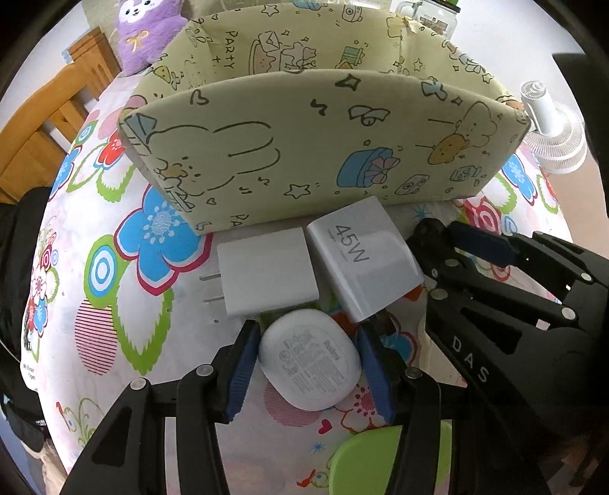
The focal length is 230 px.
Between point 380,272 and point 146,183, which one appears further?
point 146,183

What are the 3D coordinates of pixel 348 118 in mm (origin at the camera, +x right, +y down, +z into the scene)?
(14, -50, 67)

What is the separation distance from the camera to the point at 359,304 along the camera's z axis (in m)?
0.109

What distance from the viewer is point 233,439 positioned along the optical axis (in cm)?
10.7

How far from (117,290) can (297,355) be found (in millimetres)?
136

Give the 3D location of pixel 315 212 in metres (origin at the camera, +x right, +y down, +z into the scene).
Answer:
(0.005, -0.031, 0.134)

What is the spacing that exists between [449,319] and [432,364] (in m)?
0.076

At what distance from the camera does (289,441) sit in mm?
109

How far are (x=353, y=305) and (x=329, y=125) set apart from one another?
0.080m

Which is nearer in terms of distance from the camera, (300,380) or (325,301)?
(300,380)

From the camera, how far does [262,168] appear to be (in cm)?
8.6

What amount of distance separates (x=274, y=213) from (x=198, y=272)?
0.059m

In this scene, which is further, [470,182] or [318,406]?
[470,182]

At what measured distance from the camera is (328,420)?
0.373ft

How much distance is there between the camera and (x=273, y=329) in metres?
0.105

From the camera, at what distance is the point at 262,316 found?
12.6cm

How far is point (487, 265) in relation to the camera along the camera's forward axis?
0.475 ft

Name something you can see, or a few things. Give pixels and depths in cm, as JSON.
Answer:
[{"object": "white rounded earbud case", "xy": [310, 368], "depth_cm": 9.9}, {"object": "white plug charger", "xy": [267, 274], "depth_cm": 11.1}, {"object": "yellow cartoon-print fabric box", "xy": [305, 152], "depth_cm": 8.2}]
